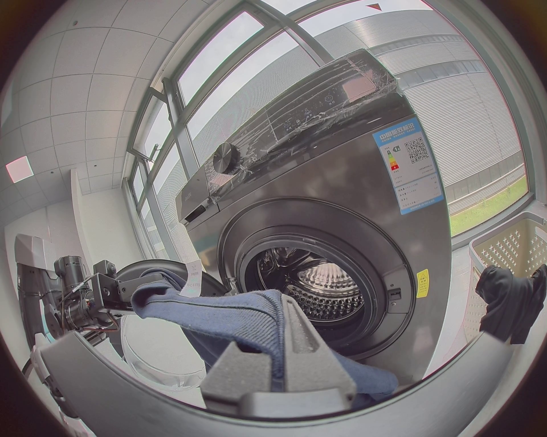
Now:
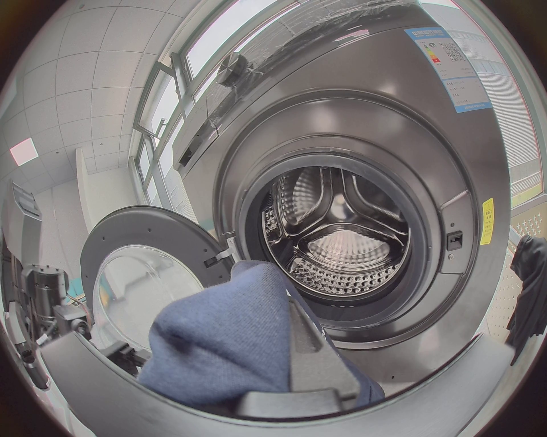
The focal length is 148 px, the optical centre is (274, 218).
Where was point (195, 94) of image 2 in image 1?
[187, 121]
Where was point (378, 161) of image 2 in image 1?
[335, 247]
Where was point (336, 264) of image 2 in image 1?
[322, 290]
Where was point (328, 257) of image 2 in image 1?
[316, 283]
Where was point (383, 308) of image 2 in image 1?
[350, 333]
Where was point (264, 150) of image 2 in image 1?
[256, 228]
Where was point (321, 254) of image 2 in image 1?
[310, 280]
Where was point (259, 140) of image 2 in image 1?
[252, 221]
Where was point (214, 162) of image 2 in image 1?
[217, 228]
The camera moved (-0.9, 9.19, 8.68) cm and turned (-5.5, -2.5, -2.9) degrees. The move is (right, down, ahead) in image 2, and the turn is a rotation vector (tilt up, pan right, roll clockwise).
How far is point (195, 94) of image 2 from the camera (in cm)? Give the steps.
In image 1: (187, 121)
Lens distortion: too large to triangulate
Depth by eye ≈ 121.9 cm
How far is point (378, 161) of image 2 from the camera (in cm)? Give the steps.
In image 1: (335, 247)
Lens distortion: too large to triangulate
Depth by eye ≈ 13.4 cm
